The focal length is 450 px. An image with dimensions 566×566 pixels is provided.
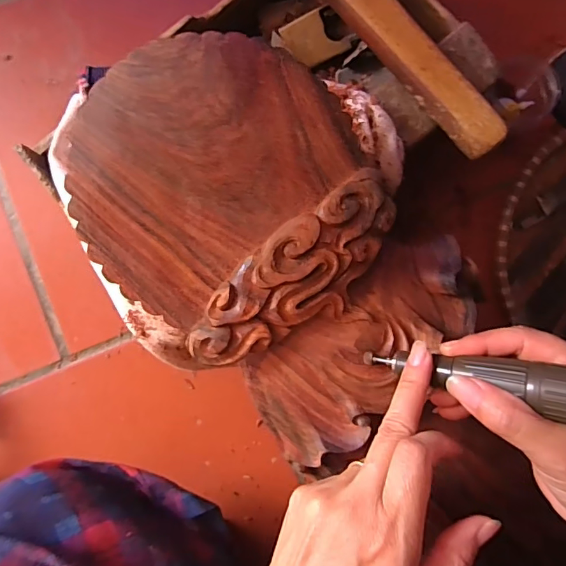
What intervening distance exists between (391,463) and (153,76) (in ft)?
0.80

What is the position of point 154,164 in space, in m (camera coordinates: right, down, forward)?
(-0.075, -0.071, 0.261)

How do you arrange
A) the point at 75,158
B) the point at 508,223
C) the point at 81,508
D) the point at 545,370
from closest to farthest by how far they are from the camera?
the point at 545,370 < the point at 75,158 < the point at 81,508 < the point at 508,223

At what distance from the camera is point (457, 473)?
1.019 ft

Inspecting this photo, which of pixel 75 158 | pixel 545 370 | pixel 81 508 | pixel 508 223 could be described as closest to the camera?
pixel 545 370

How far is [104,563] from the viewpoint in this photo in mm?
327

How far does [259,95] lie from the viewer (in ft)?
0.86

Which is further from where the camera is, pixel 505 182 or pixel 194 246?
pixel 505 182

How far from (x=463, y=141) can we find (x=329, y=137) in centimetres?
15.5

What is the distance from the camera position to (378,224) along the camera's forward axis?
28.1 centimetres

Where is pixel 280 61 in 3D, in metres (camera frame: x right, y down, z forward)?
(-0.002, -0.135, 0.266)

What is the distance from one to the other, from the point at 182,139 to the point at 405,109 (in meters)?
0.23

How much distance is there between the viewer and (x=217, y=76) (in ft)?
0.85

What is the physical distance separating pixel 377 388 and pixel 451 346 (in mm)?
58

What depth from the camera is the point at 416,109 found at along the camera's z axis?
39.2 centimetres

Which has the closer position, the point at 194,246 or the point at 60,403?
the point at 194,246

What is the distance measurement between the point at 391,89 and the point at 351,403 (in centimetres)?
27.6

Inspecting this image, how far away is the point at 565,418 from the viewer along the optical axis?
0.22 m

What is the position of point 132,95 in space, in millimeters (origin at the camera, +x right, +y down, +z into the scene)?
(-85, -108, 251)

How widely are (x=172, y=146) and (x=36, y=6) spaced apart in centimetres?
40.9

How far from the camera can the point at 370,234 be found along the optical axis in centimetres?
27.9

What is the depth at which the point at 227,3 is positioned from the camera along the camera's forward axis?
0.41m

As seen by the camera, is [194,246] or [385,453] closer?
[385,453]
